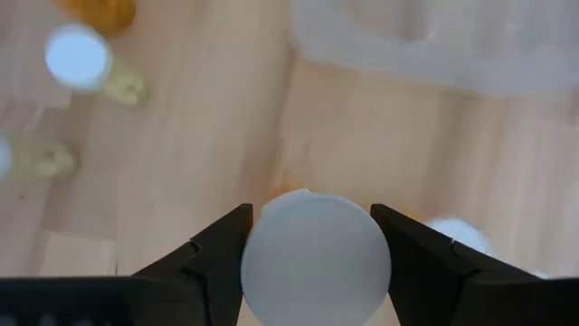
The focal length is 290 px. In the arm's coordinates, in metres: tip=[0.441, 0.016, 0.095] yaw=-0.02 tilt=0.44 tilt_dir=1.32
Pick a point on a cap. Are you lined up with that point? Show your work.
Cap: pixel (315, 258)
Spot straight below the gripper: (316, 214)
Error right in the image ≈ -0.006 m
Error up in the image ≈ -0.009 m
Image right, in the arm's axes = (cos(yaw), sin(yaw)) = (cos(-0.02), sin(-0.02)) = (1.000, -0.020)
Image up, in the arm's axes = (-sin(yaw), cos(yaw)) = (0.020, 1.000)
Move = error right × image right + error up × image up = -0.006 × (1.000, -0.020) + (-0.009) × (0.020, 1.000) = (-0.006, -0.009) m
Target = tip + move = (0.441, 0.016) + (-0.006, -0.009) = (0.435, 0.007) m
Length of the move = √((-0.006)² + (-0.009)²) = 0.011 m
Lined up (within 0.02 m)? 0.011 < 0.02, so yes
